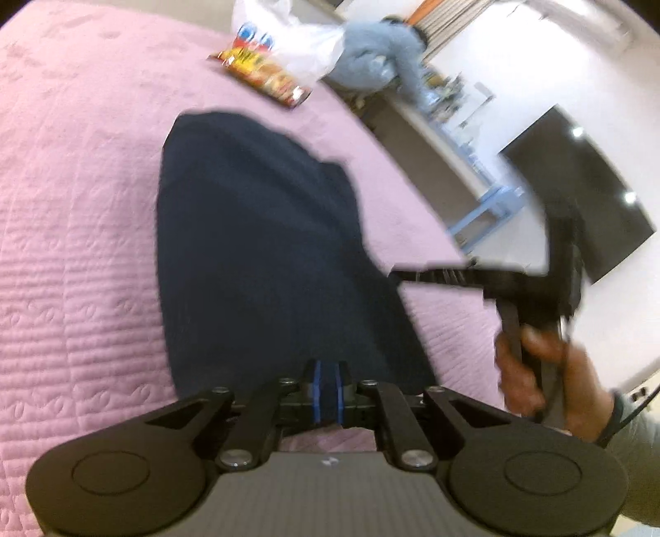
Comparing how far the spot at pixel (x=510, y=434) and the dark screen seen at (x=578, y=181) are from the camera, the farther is the dark screen seen at (x=578, y=181).
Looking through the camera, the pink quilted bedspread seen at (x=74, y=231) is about 0.18 m away.
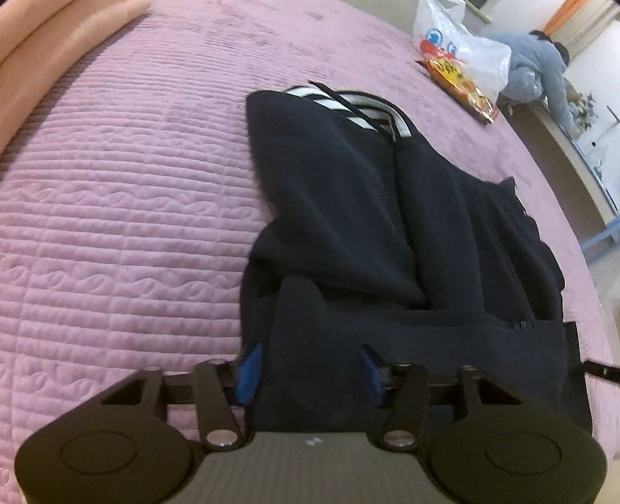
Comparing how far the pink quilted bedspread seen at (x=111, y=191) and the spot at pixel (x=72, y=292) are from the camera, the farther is the pink quilted bedspread seen at (x=111, y=191).
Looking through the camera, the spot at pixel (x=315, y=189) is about 0.19 m away.
